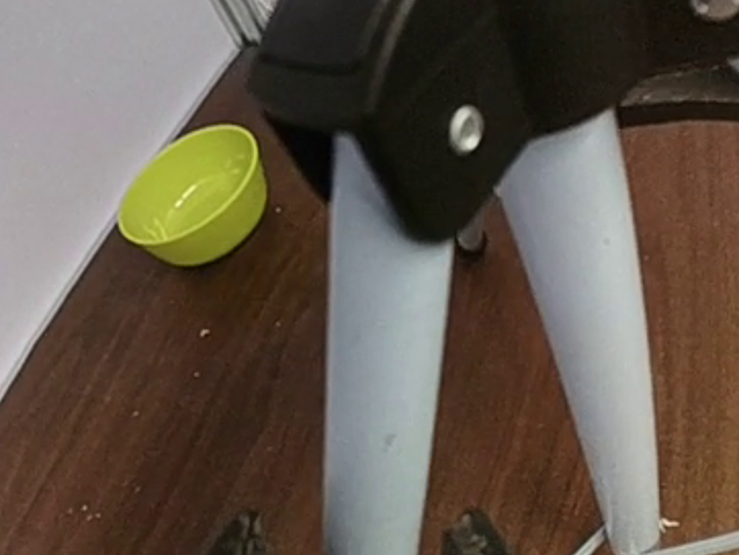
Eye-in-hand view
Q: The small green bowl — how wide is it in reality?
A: 107 mm
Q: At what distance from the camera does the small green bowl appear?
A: 516 mm
